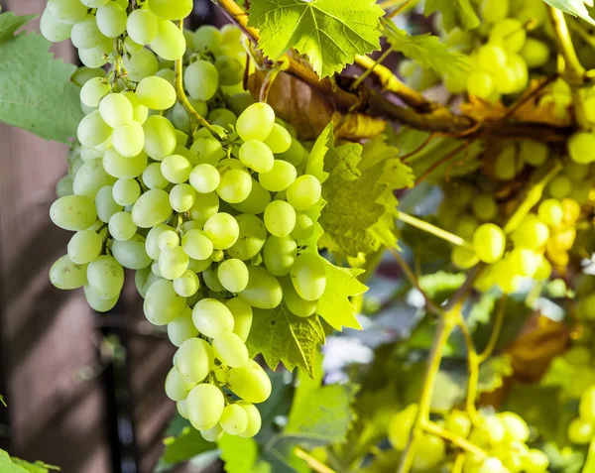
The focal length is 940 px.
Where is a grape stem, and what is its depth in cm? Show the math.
Location: (569, 63)
Edge pixels: (555, 8), (586, 128)
Apparent size = √((586 - 555)² + (128 - 8)²) = 124 px
True size ≈ 7.9 cm
Distance = focal length × true size / apparent size = 940 × 7.9 / 124 = 59.9 cm
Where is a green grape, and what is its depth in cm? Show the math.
Location: (205, 406)
Edge pixels: (201, 429), (208, 385)
Apparent size = √((208 - 201)² + (429 - 385)²) = 45 px
True size ≈ 2.1 cm
Distance = focal length × true size / apparent size = 940 × 2.1 / 45 = 43.9 cm
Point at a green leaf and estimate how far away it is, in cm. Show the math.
Location: (427, 52)
Edge pixels: (385, 31), (467, 70)
Apparent size = √((467 - 385)² + (70 - 31)²) = 91 px
True size ≈ 5.2 cm
Distance = focal length × true size / apparent size = 940 × 5.2 / 91 = 53.7 cm
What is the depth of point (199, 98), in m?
0.488
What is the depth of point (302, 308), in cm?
46.6
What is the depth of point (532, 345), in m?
0.843
